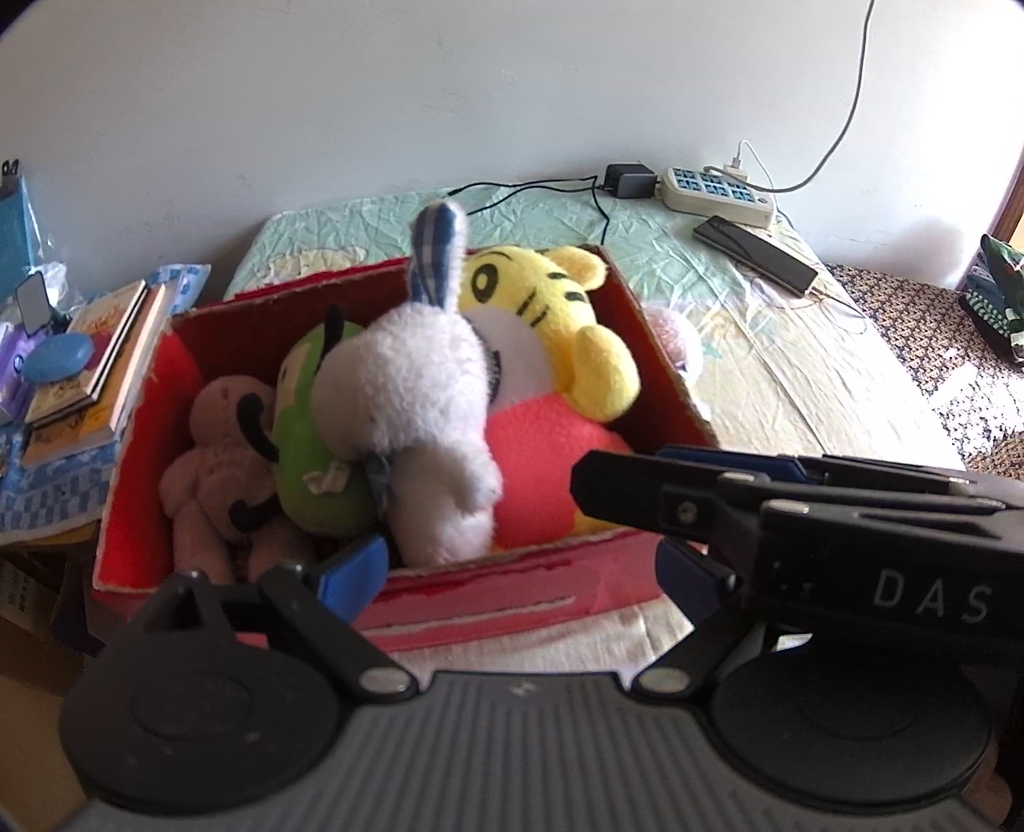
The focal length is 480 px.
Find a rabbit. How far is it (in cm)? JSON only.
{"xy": [403, 391], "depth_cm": 16.2}
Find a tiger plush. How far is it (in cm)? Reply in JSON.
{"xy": [563, 374], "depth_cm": 21.3}
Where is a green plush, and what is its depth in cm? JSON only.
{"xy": [325, 495], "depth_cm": 19.3}
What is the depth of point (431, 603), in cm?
18.0
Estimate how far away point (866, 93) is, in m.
0.506
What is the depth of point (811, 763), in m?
0.037
